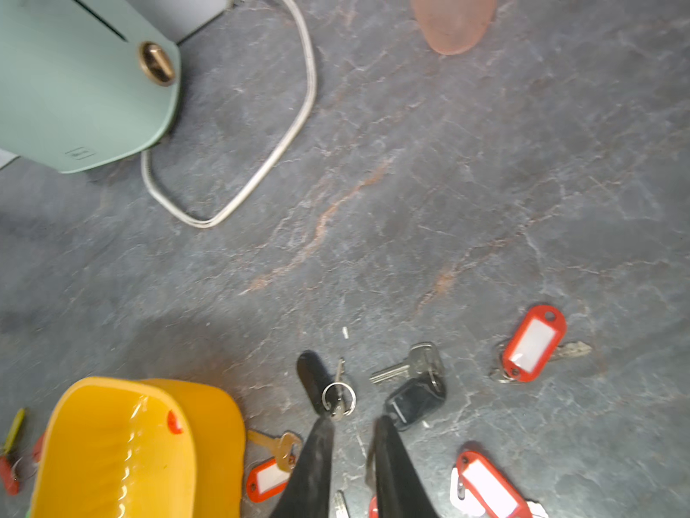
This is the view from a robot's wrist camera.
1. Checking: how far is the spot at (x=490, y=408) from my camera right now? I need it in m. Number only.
0.188
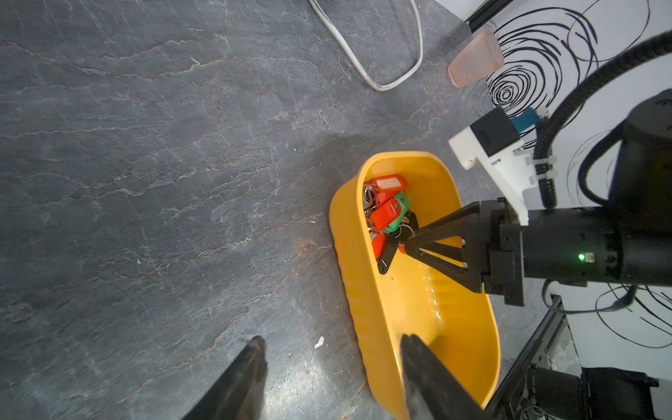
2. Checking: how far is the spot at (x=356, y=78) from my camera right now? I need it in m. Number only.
0.321
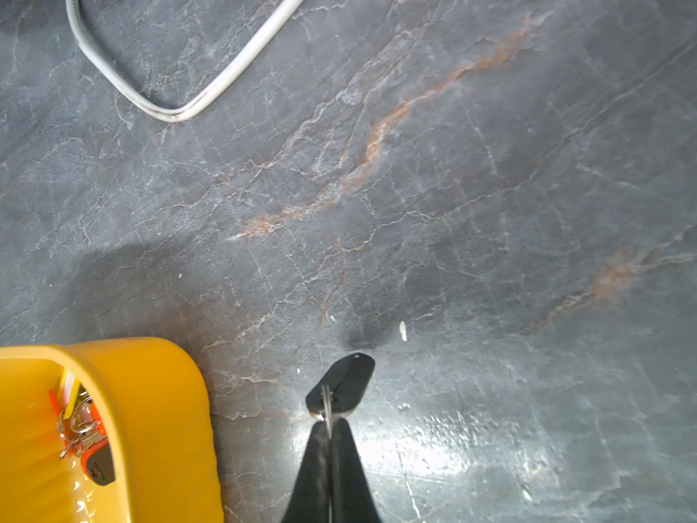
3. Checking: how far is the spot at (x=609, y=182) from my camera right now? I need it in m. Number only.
0.124
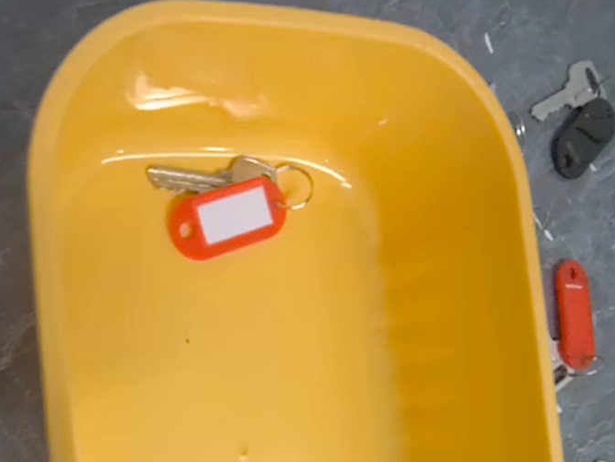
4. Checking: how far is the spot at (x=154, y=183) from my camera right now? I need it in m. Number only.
0.223
